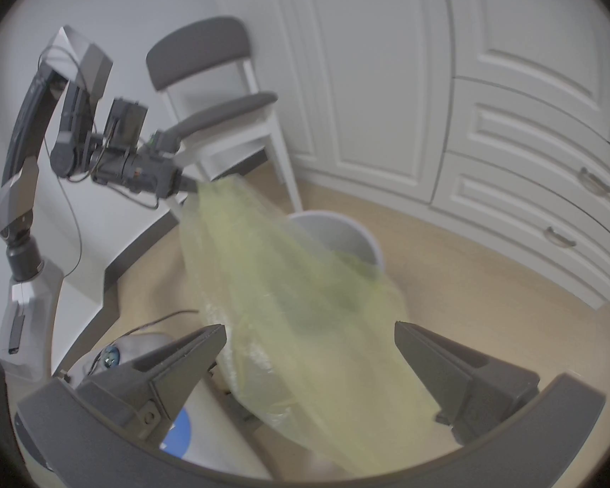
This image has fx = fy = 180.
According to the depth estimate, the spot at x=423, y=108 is 32.3 cm from the camera.
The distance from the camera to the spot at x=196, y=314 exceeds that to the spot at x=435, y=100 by 22.4 cm.
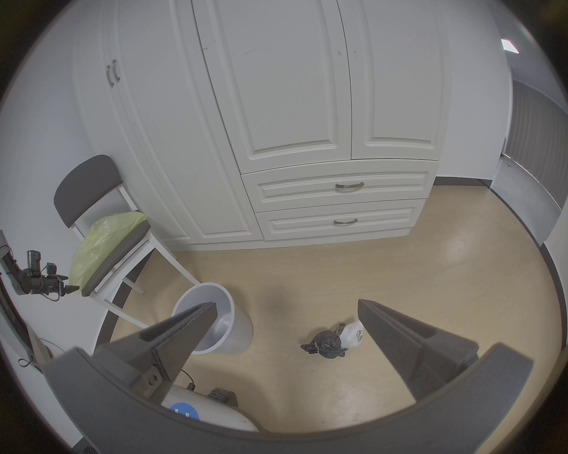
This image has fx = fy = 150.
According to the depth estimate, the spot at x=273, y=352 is 46.8 cm from the camera.
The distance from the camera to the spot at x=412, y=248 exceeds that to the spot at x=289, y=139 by 21.9 cm.
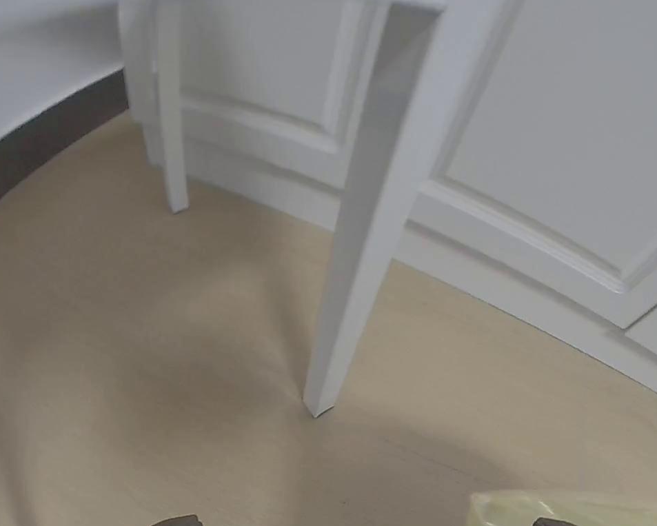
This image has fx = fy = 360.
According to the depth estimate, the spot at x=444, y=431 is 35.6 cm from the camera.
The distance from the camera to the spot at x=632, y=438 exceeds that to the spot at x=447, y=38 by 26.2 cm.
